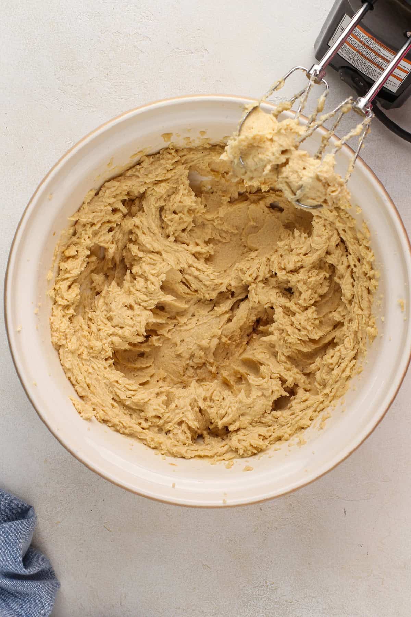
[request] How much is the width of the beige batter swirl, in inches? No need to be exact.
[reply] ~8 inches.
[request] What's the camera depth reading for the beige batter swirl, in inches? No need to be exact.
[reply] ~18 inches.
